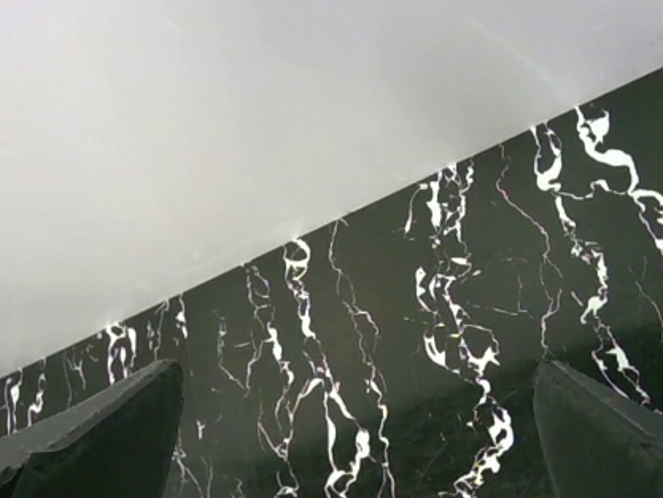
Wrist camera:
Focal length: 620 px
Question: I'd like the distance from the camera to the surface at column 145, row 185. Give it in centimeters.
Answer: About 43.3 cm

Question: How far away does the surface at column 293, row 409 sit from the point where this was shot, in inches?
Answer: About 19.6 in

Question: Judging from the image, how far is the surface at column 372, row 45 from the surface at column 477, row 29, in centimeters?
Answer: About 6.2 cm

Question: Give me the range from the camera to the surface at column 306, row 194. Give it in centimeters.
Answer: About 48.7 cm

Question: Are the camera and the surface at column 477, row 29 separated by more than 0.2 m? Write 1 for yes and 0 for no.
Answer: 1

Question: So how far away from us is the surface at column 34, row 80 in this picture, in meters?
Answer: About 0.329 m

